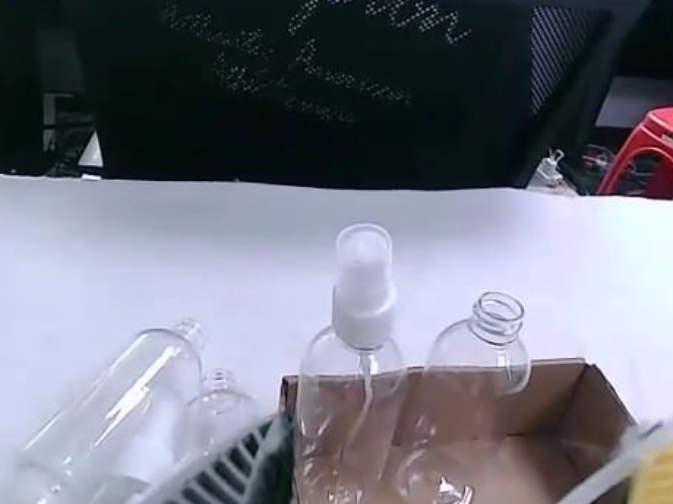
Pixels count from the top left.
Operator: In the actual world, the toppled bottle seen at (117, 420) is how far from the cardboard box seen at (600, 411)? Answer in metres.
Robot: 0.21 metres
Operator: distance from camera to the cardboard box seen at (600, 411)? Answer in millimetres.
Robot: 300 millimetres
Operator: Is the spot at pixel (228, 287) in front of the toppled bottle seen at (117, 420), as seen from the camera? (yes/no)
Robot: No
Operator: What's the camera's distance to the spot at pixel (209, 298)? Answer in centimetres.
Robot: 33 centimetres
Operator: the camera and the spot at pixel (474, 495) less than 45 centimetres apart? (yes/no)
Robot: Yes
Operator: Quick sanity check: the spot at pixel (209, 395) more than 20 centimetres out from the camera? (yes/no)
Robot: Yes
